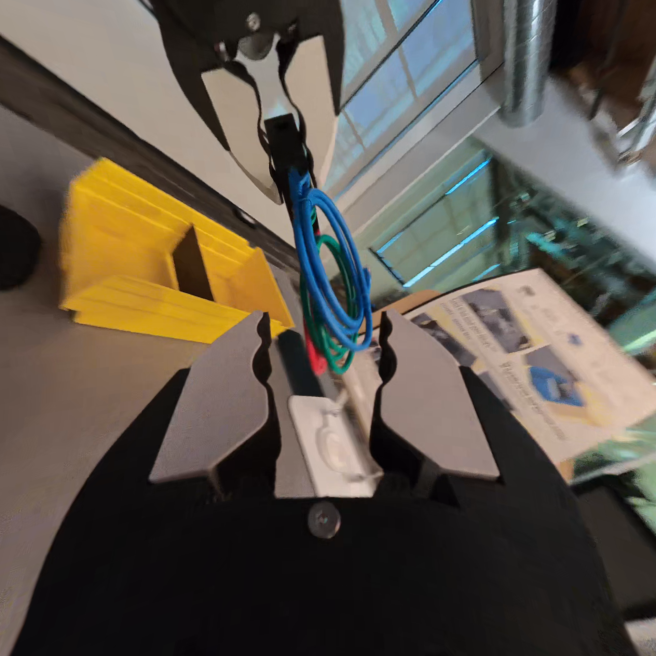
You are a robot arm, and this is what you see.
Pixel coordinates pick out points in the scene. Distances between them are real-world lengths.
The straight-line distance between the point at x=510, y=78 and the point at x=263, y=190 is 3.42 meters.
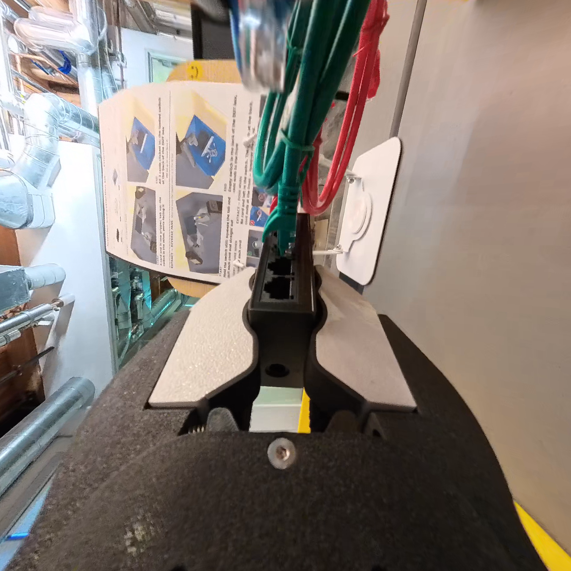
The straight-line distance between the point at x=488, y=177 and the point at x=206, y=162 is 0.34 meters.
